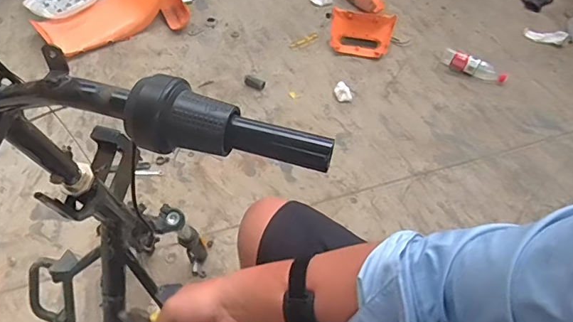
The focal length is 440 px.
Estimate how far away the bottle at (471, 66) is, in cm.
162.5
